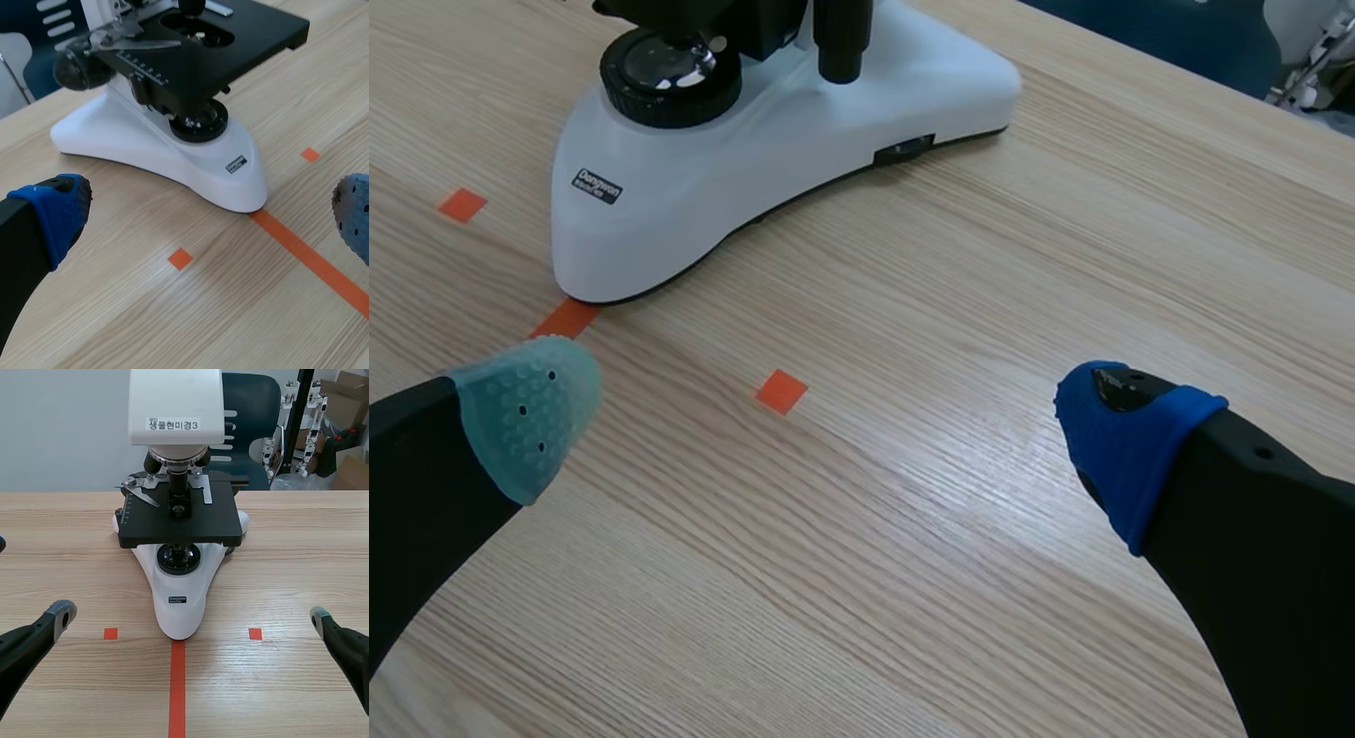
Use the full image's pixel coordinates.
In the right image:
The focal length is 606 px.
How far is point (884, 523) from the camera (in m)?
0.274
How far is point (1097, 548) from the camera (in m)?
0.278
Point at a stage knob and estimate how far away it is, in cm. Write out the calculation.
Pixel: (842, 38)
Edges: (816, 42), (868, 42)
Span in pixels = 868 - 816 = 52 px
Physical span ≈ 2.4 cm
Distance = focal length × physical span / span in pixels = 606 × 2.4 / 52 = 28.0 cm
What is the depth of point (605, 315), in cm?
31.0
